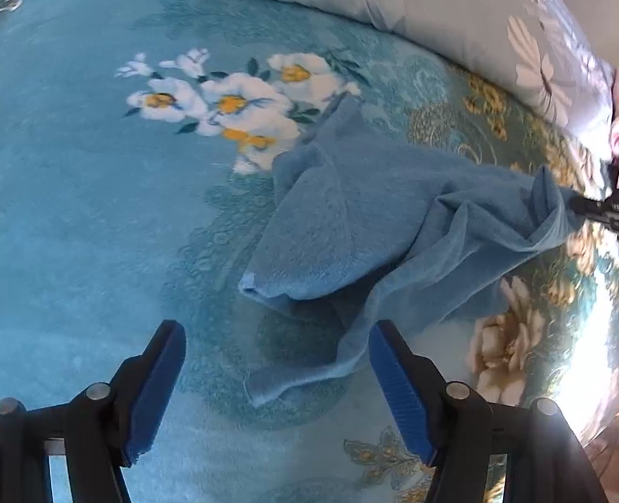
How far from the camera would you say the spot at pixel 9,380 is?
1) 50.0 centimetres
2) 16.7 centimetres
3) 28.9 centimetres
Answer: 2)
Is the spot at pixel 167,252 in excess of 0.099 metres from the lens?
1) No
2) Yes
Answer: 2)
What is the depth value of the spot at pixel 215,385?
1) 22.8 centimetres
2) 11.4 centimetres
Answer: 1)
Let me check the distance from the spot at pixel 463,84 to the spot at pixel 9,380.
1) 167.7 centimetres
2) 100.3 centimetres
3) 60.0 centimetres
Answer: 3)
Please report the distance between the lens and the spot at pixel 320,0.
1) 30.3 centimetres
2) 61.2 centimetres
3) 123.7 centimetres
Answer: 1)
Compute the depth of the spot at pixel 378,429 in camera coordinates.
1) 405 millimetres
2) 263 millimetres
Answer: 2)
